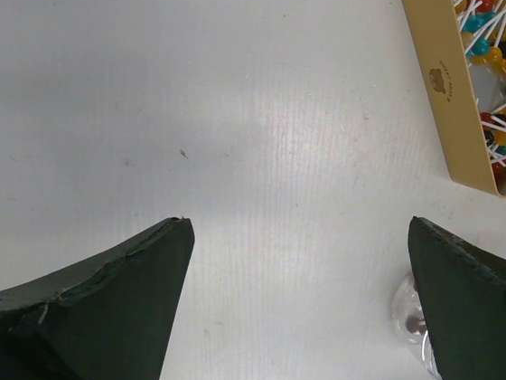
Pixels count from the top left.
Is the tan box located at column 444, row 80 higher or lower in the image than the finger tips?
In the image, the tan box located at column 444, row 80 appears higher than the finger tips.
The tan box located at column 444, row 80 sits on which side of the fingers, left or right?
Confirmed: right.
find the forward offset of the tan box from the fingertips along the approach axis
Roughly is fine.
The tan box: 152 millimetres.
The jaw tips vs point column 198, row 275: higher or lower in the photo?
In the photo, the jaw tips appear higher than point column 198, row 275.
